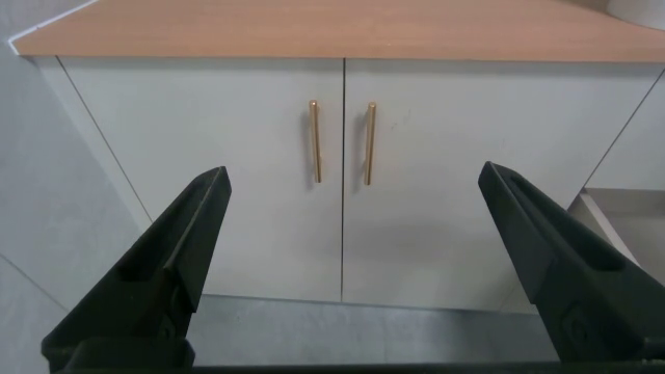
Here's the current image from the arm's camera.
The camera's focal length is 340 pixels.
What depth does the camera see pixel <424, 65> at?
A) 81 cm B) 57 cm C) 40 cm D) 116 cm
C

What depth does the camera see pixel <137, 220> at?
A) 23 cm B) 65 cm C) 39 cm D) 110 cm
B

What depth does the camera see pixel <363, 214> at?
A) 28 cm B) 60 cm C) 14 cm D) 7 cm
B

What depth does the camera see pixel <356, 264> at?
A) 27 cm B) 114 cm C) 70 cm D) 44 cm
C

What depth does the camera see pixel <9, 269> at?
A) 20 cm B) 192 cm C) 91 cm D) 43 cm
D

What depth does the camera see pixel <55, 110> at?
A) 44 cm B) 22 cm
A

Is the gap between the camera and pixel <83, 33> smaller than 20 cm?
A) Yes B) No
B

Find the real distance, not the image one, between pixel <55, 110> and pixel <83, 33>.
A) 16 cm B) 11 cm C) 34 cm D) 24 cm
B

